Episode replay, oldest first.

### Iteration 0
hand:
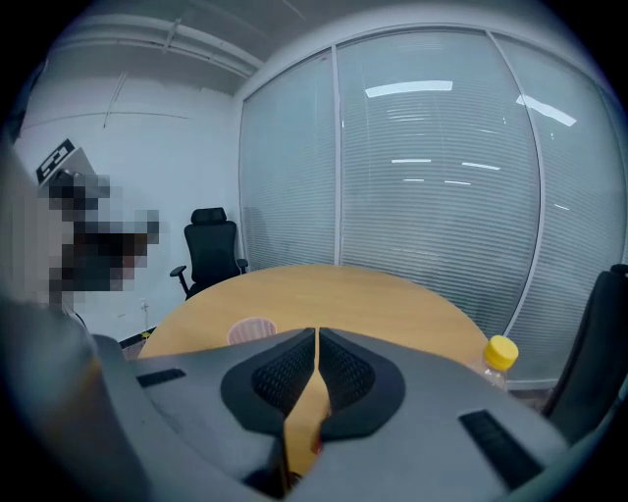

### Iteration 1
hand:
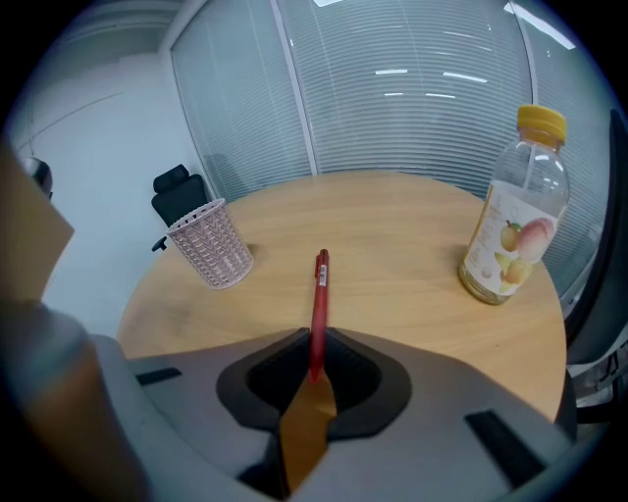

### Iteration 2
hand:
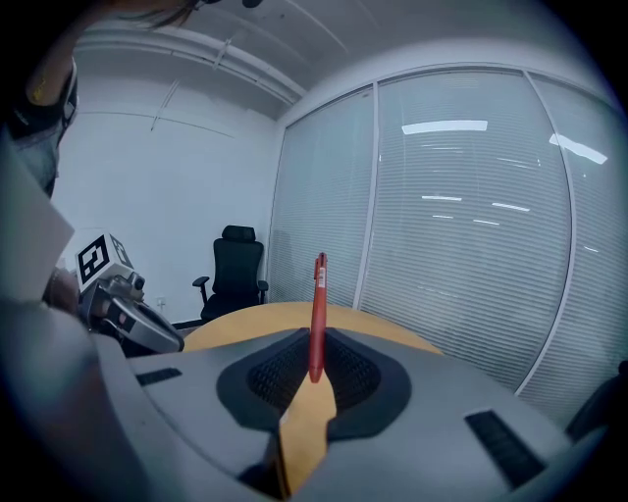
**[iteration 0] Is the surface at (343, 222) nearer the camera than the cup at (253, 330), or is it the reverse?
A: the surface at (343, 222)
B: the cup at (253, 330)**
B

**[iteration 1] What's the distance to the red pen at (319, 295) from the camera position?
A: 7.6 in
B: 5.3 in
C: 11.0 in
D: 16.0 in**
B

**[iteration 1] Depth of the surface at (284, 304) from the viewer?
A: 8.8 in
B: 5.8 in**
B

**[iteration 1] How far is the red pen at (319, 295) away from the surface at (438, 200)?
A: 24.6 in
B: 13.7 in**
B

